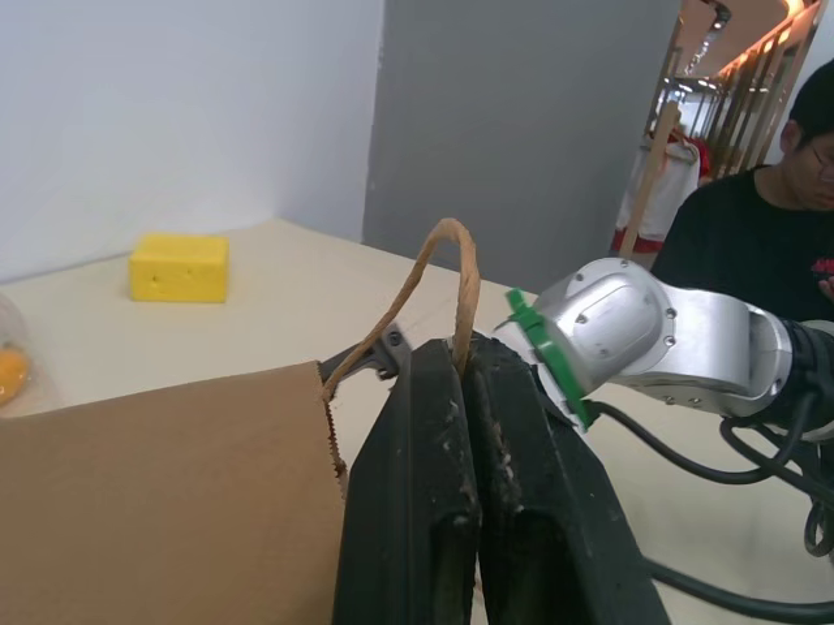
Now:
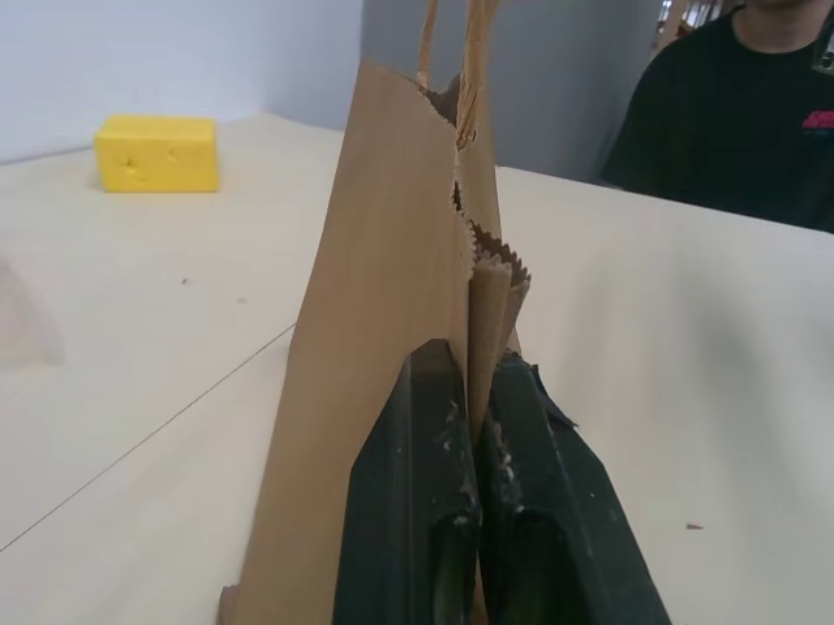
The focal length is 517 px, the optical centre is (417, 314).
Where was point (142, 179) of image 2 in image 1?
[163, 291]
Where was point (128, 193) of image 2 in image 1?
[151, 302]
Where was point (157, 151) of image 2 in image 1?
[177, 270]
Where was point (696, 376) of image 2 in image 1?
hidden
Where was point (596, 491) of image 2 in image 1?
on the gripper
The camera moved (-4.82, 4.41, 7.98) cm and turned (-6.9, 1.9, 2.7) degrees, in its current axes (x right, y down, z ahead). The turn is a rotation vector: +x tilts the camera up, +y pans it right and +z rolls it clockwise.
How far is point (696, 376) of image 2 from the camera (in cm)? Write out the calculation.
In image 1: hidden, so can't triangulate
Depth ≈ 30.4 cm
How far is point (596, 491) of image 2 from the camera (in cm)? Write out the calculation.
In image 1: it moves with the camera, so can't triangulate
Depth ≈ 6.2 cm
